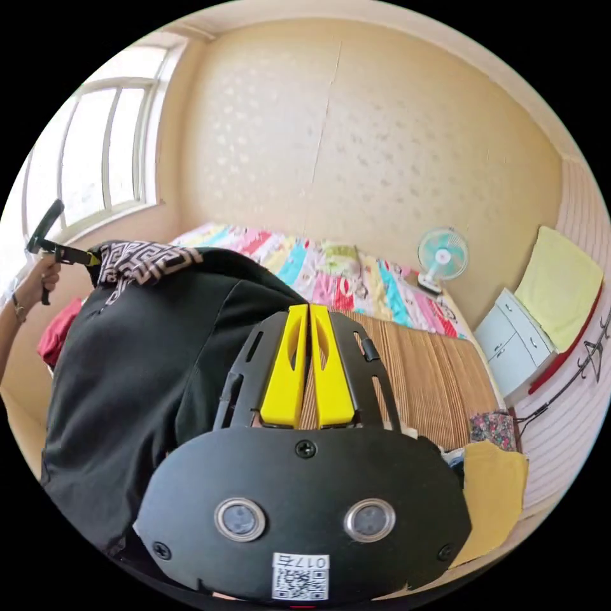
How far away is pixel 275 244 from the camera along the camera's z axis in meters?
1.266

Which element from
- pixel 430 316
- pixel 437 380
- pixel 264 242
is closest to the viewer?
pixel 437 380

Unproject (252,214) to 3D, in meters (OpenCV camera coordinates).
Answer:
(-0.452, -0.858, 1.378)

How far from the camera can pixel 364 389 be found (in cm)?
6.7

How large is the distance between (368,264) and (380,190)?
60.1 cm

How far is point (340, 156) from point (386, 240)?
766mm

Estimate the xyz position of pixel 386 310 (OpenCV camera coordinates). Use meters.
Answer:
(0.427, -0.013, 0.876)

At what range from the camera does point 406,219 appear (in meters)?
1.181

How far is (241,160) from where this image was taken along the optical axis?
1.099 meters

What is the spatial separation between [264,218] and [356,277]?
943 millimetres

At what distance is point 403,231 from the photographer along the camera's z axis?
1.245 m

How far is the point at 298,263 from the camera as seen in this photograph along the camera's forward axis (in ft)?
3.593

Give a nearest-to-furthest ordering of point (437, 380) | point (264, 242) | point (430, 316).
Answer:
1. point (437, 380)
2. point (430, 316)
3. point (264, 242)

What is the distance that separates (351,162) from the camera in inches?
40.29

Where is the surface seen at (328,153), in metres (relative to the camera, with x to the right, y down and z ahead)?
(0.175, -1.191, 1.007)

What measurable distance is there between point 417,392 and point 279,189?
157.9cm

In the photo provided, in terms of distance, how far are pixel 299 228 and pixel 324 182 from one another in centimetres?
43.3

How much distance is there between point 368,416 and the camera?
58mm

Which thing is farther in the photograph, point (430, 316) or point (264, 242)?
point (264, 242)

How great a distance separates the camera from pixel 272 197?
4.182ft

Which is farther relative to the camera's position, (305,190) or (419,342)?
(305,190)

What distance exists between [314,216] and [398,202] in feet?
2.265
